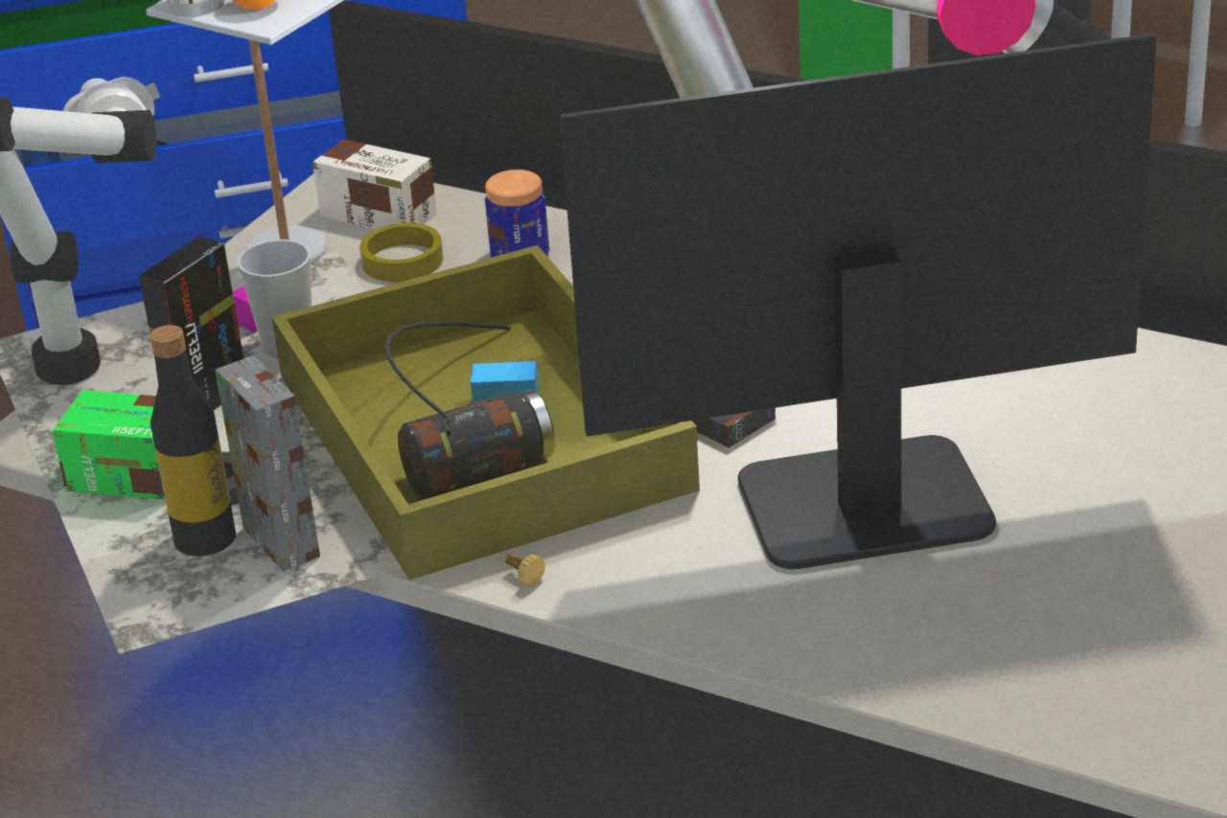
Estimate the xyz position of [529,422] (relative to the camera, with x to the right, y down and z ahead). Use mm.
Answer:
(-81, 13, 2387)

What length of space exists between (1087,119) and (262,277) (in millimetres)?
890

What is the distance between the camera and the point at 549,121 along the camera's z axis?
9.479ft

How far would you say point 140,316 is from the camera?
2.729 meters

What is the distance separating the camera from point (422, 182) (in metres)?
2.842

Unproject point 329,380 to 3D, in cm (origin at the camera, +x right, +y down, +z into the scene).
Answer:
(-29.9, -3.0, 258.8)

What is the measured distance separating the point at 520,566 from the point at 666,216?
0.360 m

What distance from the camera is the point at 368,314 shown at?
8.520ft

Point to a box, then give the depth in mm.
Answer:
(108,445), 2406 mm

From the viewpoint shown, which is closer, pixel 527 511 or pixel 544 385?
pixel 527 511

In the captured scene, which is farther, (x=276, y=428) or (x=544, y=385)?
(x=544, y=385)

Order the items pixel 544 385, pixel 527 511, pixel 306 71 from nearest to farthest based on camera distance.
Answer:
pixel 527 511, pixel 544 385, pixel 306 71

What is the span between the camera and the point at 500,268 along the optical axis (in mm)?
2637

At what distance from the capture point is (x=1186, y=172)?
2525mm

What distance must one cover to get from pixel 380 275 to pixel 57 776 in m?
0.793

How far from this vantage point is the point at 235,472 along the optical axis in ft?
7.667

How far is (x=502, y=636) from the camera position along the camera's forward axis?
3.225m

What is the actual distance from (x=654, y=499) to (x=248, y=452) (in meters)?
0.390
